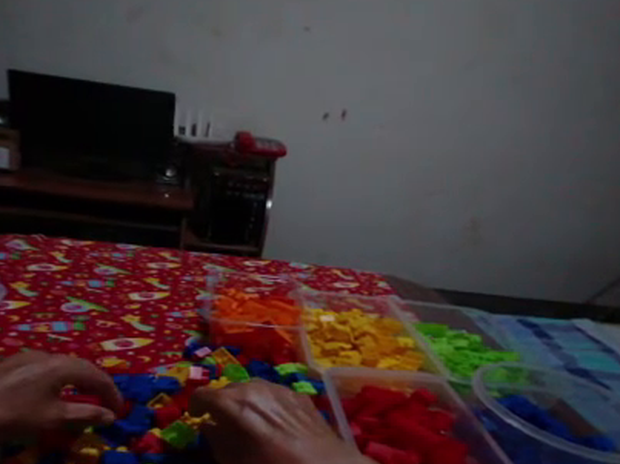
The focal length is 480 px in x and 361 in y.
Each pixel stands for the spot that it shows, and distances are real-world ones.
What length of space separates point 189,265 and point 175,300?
17.4cm

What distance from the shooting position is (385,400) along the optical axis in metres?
0.41

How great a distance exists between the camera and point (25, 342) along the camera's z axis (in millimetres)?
455

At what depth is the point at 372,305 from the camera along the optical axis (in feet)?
2.47

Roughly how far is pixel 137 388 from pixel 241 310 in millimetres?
185

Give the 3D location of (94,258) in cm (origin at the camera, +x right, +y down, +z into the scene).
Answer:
(-34.2, 5.1, 74.9)

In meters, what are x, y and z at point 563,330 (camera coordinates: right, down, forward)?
(0.778, 0.402, 1.517)

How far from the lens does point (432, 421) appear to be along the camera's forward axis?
39.7cm

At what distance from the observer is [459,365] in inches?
20.01

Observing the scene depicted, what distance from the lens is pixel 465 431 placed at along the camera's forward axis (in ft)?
1.36

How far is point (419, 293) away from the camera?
34.08 inches

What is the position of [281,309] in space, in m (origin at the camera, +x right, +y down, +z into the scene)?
(-0.031, 0.110, 0.523)

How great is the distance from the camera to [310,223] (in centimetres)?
207.9

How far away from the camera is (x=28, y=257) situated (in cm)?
70.0
